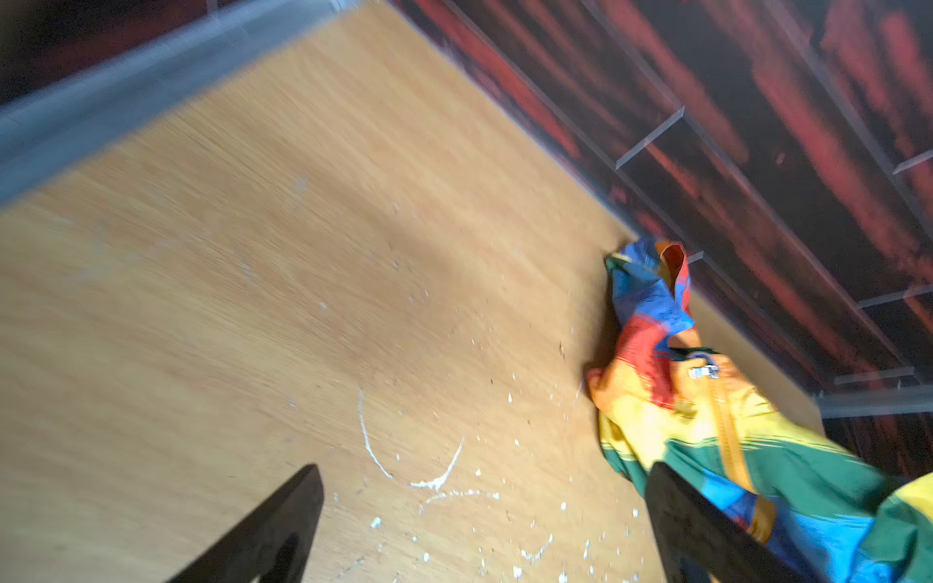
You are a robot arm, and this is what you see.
Question: What's the forward offset of the yellow zipper @ column 730, row 438 from the fingertips along the tool axis? Reply in plain English.
Answer: Something like 0.156 m.

Question: what's the side-to-side gap from the fingers to the yellow zipper @ column 730, row 438
Reply in plain English.
Answer: 0.250 m to the right.

